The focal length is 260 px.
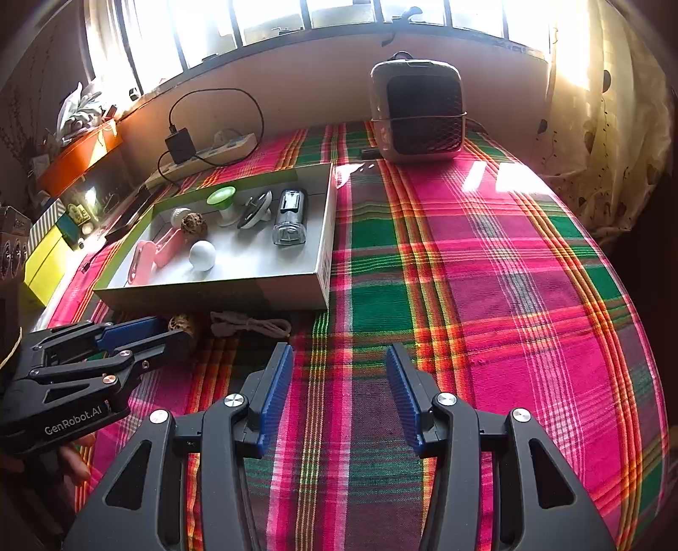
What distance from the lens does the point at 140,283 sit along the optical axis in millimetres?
201

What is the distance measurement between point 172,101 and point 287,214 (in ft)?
1.69

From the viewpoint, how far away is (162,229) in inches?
11.02

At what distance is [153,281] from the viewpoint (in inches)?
8.60

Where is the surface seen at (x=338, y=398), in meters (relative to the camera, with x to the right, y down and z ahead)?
(0.001, 0.061, 0.130)

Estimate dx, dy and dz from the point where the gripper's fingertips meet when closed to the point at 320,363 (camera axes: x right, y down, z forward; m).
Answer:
(-0.010, 0.009, 0.016)

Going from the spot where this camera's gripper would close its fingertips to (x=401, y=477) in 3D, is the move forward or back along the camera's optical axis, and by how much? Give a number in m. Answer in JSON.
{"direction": "back", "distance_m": 0.032}

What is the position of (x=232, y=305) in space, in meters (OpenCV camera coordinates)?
(-0.072, 0.014, 0.168)

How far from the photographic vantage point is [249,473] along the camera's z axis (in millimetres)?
106

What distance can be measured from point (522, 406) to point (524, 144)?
63.0 centimetres

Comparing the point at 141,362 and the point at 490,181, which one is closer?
the point at 141,362

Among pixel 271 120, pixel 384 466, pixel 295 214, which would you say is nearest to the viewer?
pixel 384 466

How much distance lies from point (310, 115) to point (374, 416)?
53.3cm

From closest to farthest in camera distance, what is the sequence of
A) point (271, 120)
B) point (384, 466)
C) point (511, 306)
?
point (384, 466) < point (511, 306) < point (271, 120)

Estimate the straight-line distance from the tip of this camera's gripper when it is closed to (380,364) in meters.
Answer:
0.03

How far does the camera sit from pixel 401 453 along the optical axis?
10.6 centimetres

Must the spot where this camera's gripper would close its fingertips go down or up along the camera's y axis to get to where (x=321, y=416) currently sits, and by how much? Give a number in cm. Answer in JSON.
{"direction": "down", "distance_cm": 3.3}

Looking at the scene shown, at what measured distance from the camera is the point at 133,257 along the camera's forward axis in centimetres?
20.5

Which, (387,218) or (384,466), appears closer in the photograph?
(384,466)

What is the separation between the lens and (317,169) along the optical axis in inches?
9.34

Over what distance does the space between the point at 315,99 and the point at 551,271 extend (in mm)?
494

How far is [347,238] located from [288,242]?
4.8 cm

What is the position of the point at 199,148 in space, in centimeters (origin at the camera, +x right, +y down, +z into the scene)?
(-31.8, -31.4, 48.3)

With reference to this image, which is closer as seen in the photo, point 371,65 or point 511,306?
point 511,306

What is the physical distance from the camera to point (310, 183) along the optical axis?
24.9 cm

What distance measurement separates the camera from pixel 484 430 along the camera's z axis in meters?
0.06

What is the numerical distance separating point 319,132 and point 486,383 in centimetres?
47.4
